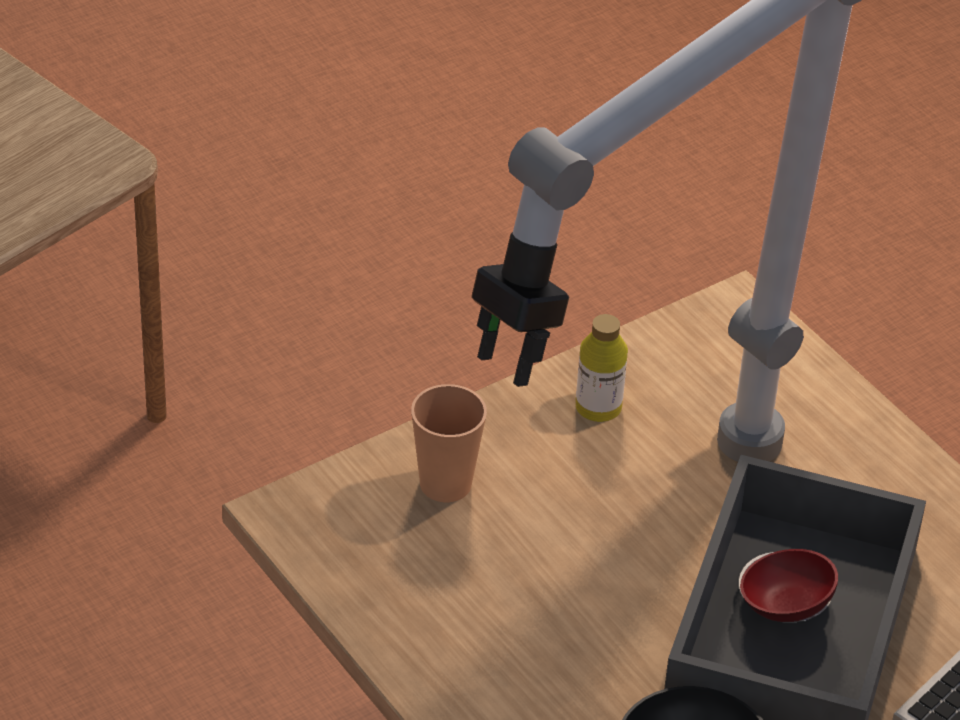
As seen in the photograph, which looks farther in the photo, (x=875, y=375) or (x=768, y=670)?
(x=875, y=375)

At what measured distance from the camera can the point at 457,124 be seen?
4511 mm

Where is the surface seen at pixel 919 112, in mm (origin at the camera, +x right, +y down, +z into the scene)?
(710, -400, 4580)

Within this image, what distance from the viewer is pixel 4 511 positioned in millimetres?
3862

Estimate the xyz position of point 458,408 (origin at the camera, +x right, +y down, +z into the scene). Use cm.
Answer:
(-2.3, 5.2, 302.7)

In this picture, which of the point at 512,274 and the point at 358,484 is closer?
the point at 512,274

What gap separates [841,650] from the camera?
290.5 cm

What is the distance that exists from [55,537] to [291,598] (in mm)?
953

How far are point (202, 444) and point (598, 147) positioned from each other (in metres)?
1.468

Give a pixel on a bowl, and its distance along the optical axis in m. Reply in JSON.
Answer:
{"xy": [789, 584], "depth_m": 2.941}

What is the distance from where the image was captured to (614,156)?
4.468m

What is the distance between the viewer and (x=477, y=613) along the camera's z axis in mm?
2927

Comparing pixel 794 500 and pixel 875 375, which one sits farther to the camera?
pixel 875 375

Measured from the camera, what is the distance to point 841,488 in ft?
9.765

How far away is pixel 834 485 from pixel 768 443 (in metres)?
0.125

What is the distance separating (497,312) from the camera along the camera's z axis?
2669 mm

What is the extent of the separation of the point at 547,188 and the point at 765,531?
59.2 cm

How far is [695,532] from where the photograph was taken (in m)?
3.022

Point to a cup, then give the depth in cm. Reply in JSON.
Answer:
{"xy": [447, 439], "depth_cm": 295.8}
